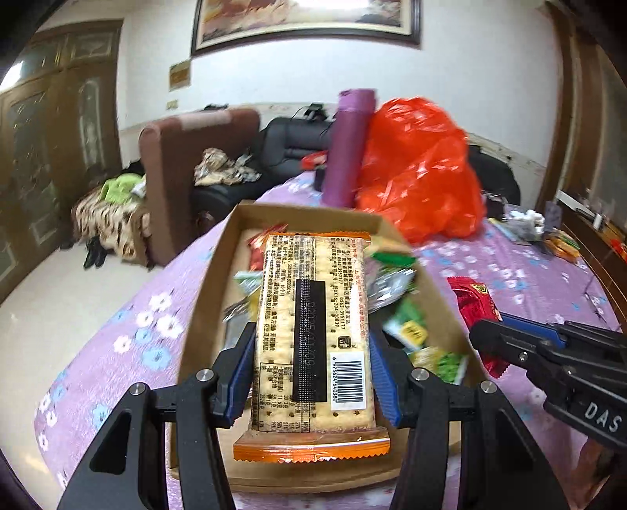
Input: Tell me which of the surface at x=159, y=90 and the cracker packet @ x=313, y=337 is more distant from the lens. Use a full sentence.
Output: Of the surface at x=159, y=90 and the cracker packet @ x=313, y=337, the more distant from the viewpoint is the surface at x=159, y=90.
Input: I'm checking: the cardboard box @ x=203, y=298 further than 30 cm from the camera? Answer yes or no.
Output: no
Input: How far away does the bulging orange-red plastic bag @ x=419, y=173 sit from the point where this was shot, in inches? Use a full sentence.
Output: Seen from the camera, the bulging orange-red plastic bag @ x=419, y=173 lies at a depth of 12.2 in.
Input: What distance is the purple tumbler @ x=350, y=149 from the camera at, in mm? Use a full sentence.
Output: The estimated depth of the purple tumbler @ x=350, y=149 from the camera is 372 mm.
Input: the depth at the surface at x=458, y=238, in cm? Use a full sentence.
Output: The range from the camera to the surface at x=458, y=238 is 37.0 cm.
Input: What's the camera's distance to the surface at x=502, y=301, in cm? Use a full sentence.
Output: Seen from the camera, the surface at x=502, y=301 lies at a depth of 24.8 cm.
